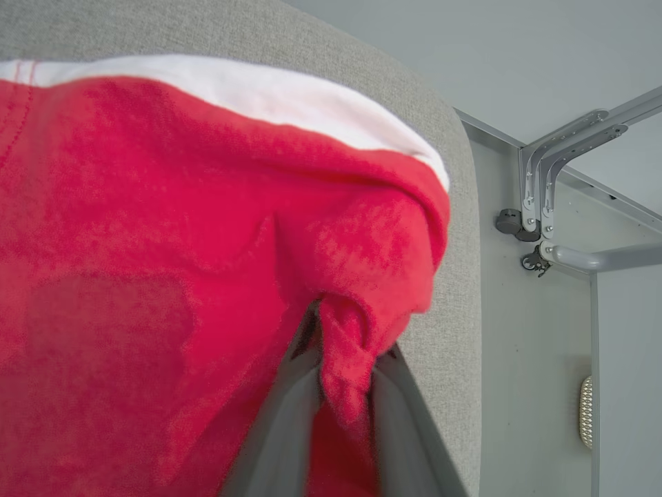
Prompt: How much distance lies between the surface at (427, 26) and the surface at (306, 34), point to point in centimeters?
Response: 39.1 cm.

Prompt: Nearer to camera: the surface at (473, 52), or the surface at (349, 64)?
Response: The surface at (349, 64).

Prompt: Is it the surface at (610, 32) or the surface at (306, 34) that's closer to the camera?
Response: The surface at (306, 34).

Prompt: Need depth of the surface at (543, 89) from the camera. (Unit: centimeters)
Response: 64.1 cm.

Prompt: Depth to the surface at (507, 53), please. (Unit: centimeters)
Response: 56.6 cm.

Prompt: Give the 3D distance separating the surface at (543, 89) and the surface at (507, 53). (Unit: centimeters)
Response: 13.5 cm.

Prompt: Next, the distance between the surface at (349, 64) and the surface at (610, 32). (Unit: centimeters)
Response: 55.3 cm.

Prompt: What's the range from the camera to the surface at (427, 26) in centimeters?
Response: 51.9 cm.

